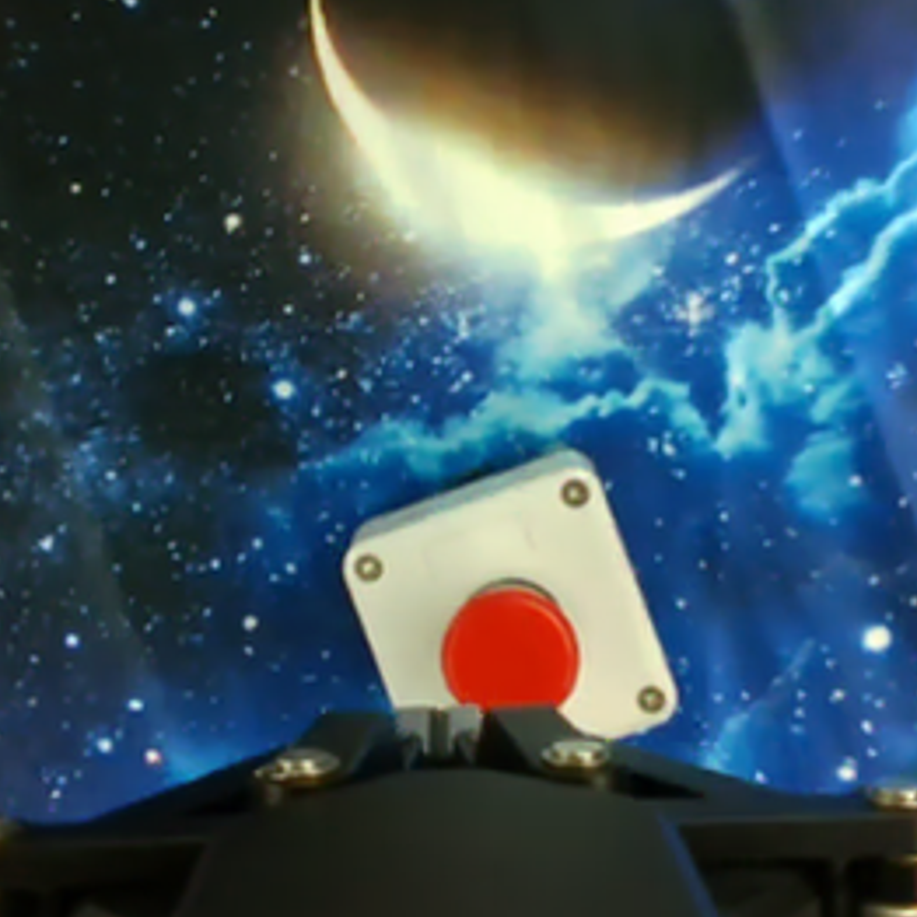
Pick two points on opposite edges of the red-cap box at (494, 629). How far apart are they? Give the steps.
True size ≈ 7.1 cm
Edges: (382, 671), (635, 577)
Apparent size = √((635 - 382)² + (671 - 577)²) = 270 px
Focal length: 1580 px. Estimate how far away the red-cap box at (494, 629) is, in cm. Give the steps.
Depth = focal length × true size / apparent size = 1580 × 7.1 / 270 = 41.5 cm
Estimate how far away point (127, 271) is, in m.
0.478
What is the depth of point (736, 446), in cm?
47.7
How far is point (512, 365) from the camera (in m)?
0.477
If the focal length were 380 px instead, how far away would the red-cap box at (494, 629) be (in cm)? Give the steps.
Depth = focal length × true size / apparent size = 380 × 7.1 / 270 = 10.0 cm
